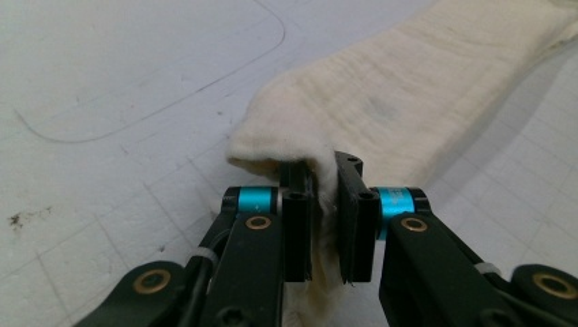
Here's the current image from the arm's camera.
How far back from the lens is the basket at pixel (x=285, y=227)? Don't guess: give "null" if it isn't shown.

null

